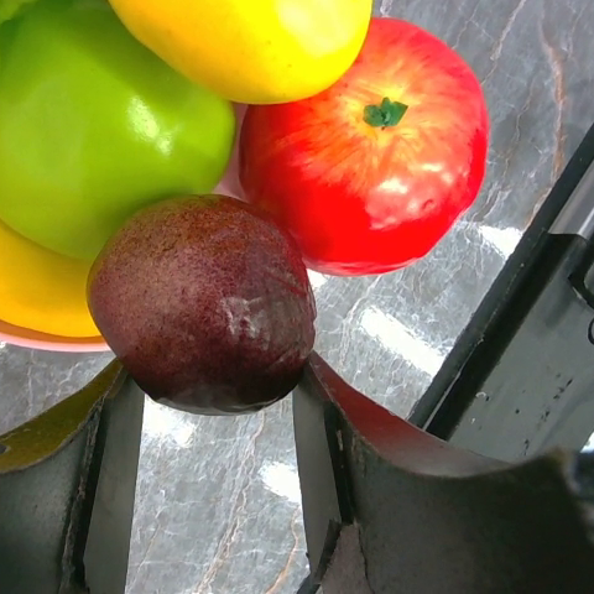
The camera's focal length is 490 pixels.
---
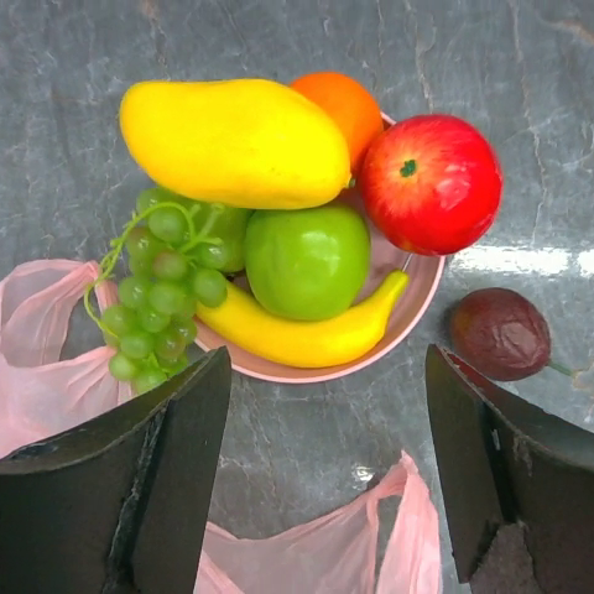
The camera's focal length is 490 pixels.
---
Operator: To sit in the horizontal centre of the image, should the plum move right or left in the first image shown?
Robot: right
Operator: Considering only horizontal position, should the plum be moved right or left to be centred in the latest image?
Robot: left
